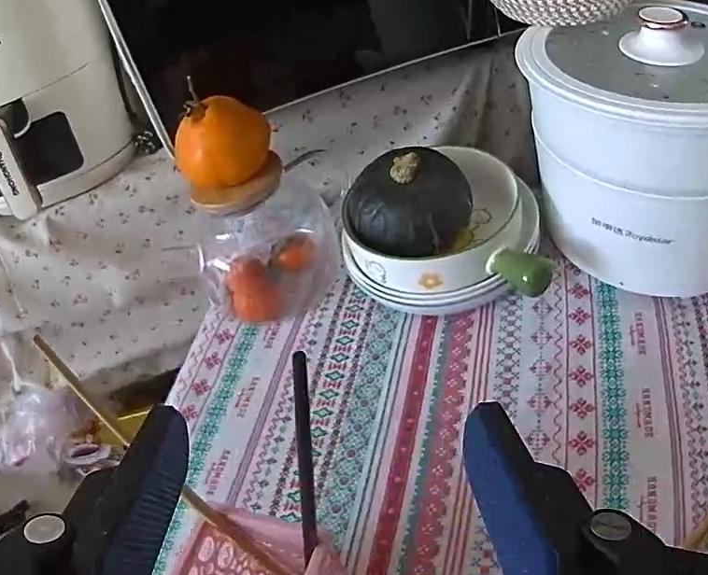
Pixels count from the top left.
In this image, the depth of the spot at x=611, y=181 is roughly 367 mm.
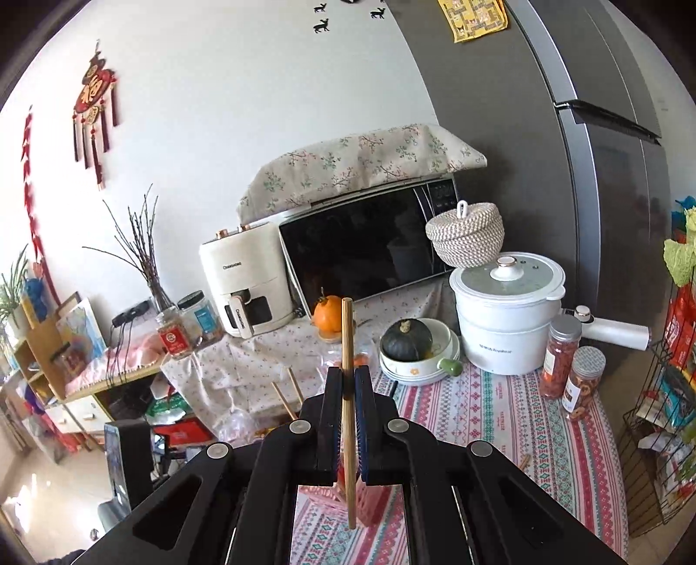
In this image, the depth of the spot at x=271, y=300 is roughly 708 mm.
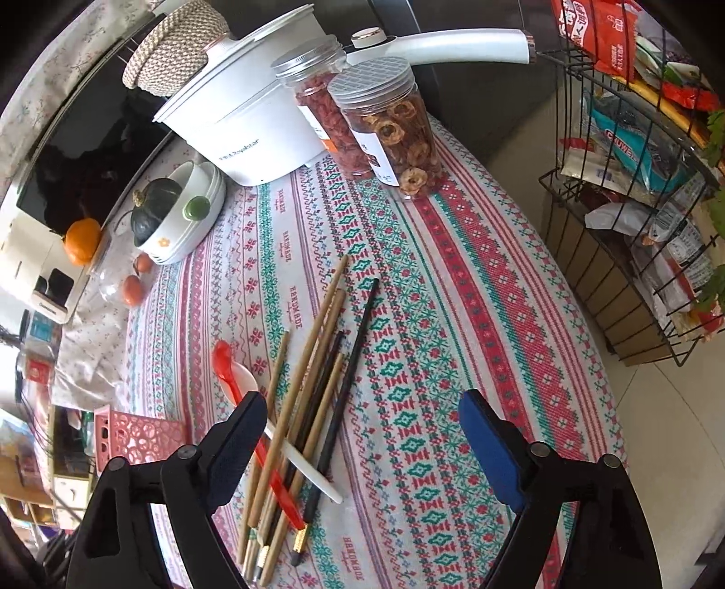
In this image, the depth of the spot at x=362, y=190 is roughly 253 mm.
